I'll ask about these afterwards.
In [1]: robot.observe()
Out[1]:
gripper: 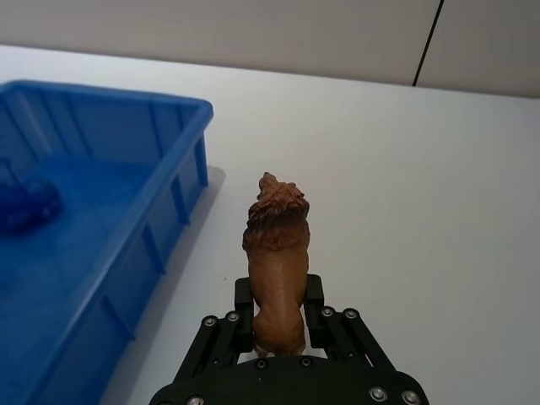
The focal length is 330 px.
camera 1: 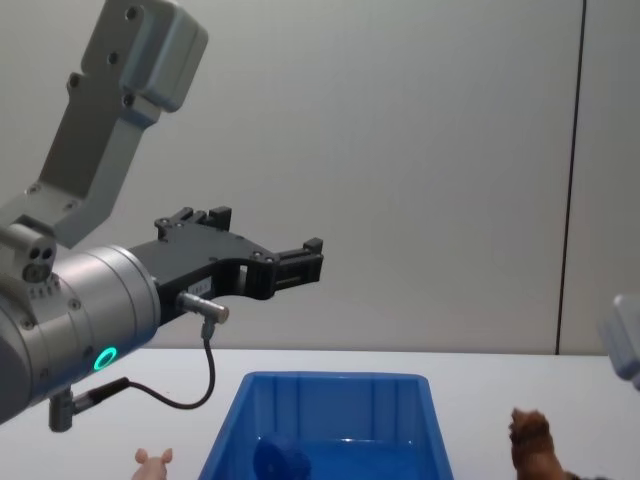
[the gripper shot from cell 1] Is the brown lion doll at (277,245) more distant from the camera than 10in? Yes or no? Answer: No
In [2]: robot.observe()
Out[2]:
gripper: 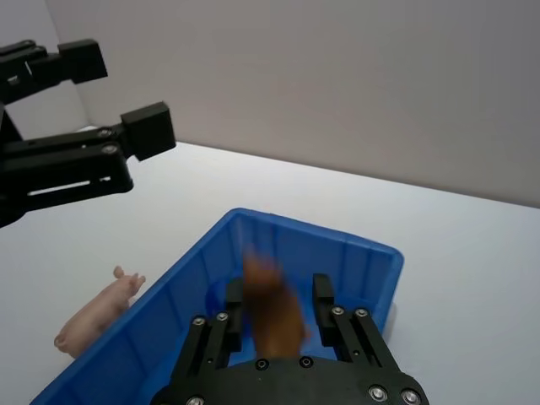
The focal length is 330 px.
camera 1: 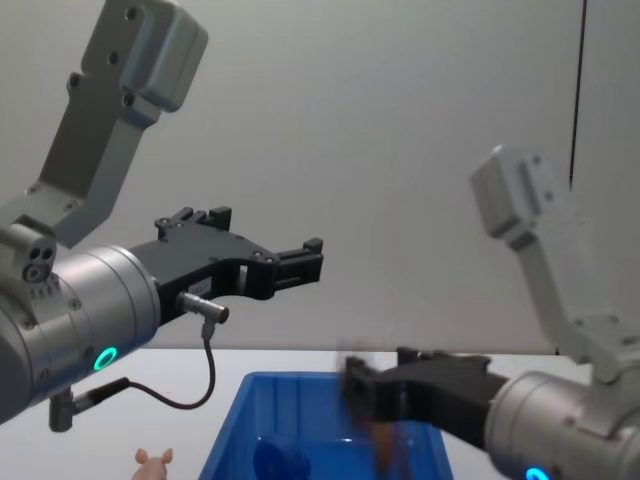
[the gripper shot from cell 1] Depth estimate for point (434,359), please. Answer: ~7.8in
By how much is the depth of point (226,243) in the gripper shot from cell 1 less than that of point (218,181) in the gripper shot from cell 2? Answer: 11.5in
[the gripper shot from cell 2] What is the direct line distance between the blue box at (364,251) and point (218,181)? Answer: ~12.2in
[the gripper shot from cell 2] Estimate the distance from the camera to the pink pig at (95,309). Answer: ~11.4in
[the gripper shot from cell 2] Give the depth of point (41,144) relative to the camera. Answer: ~4.6in
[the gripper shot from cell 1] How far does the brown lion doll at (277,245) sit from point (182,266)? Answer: ~4.2in
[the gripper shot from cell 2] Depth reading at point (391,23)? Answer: ~16.7in
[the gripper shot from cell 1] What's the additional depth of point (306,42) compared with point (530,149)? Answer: ~3.8in
